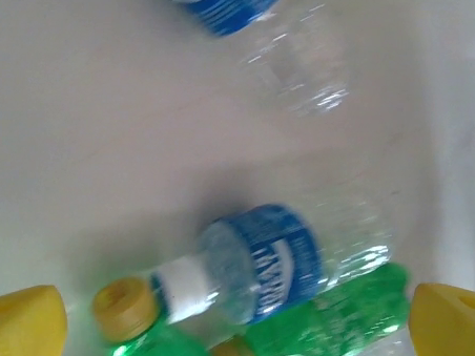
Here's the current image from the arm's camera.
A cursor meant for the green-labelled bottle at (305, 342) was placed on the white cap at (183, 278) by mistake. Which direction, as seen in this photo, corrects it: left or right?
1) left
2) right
2) right
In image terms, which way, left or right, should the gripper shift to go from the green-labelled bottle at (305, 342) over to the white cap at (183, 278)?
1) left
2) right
1) left
